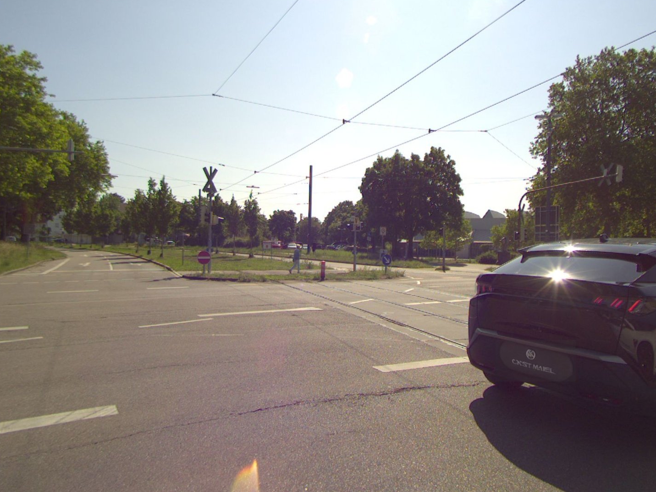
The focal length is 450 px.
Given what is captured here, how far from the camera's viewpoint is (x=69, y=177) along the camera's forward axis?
167 feet

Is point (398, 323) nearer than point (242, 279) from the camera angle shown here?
Yes

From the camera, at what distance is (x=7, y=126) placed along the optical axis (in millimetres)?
27262

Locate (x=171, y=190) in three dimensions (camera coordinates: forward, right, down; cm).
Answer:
(3858, -1359, -465)

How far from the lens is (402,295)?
13.1 metres

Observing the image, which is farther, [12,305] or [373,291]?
[373,291]

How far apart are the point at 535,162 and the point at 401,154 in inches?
539

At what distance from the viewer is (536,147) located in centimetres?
4407

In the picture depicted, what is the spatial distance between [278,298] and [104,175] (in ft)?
168

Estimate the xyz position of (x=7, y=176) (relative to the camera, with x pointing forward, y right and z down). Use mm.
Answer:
(36877, -26870, -5575)

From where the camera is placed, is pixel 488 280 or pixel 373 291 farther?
pixel 373 291

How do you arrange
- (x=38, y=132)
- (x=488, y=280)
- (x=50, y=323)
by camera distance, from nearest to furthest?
1. (x=488, y=280)
2. (x=50, y=323)
3. (x=38, y=132)

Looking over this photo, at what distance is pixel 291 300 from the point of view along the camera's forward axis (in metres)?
11.3

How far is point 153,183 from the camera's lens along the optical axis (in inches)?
1770

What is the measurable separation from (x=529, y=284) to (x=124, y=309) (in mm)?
8141

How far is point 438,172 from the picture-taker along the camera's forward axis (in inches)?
2055

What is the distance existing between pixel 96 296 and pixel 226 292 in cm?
333

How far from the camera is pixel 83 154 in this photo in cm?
5068

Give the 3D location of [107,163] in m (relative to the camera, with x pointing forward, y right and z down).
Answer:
(53.02, -26.36, -9.52)

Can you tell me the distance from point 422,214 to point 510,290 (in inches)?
2007

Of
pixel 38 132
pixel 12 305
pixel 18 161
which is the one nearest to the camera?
pixel 12 305

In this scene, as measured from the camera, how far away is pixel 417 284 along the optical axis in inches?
648

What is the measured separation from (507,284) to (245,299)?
8407 mm
